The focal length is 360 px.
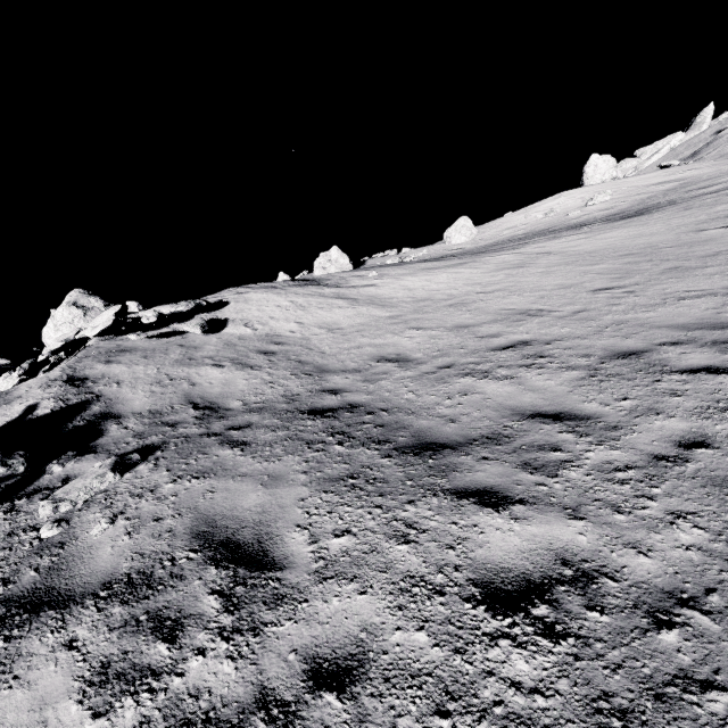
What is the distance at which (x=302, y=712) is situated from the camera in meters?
2.23

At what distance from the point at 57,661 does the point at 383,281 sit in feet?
54.7

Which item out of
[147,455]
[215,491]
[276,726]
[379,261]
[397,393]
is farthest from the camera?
[379,261]

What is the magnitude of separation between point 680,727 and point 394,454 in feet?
10.3

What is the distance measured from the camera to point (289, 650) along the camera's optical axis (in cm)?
257

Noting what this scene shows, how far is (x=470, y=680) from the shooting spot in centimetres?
226

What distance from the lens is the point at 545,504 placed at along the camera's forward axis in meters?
3.47

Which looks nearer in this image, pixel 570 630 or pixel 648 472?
pixel 570 630

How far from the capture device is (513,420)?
5.08m

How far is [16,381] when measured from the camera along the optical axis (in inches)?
495

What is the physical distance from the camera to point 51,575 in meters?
3.51

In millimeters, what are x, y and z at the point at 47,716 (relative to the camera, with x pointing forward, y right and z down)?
(2418, -2104, 2339)

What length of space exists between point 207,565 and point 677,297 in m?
10.4

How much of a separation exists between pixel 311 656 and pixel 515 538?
1854 mm

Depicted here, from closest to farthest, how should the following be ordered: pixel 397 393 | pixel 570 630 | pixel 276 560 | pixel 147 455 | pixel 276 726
pixel 276 726 → pixel 570 630 → pixel 276 560 → pixel 147 455 → pixel 397 393

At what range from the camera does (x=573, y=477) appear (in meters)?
3.81

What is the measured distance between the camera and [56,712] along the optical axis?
7.97 ft

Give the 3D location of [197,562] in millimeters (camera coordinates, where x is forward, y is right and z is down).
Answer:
(3389, -1551, 1848)

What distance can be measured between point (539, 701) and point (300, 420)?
180 inches

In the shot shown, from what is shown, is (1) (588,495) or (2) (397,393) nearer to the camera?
(1) (588,495)

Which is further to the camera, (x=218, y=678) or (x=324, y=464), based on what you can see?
(x=324, y=464)

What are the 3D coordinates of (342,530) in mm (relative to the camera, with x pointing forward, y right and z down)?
(3480, -201, 1593)

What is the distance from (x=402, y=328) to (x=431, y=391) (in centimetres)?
448
